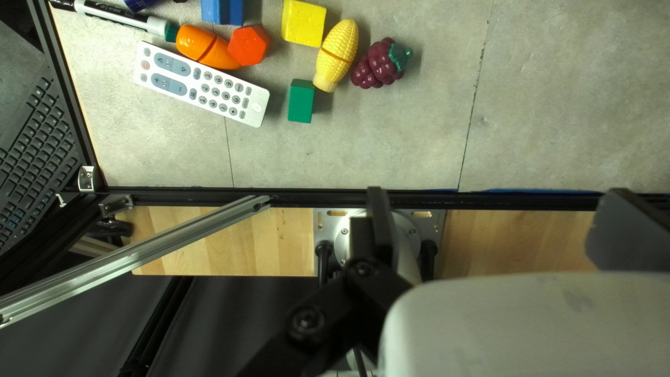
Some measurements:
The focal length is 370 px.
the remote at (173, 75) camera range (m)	0.42
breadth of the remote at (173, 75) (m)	0.05
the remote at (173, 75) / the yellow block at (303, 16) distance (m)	0.16
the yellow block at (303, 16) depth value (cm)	38
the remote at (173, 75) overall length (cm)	15
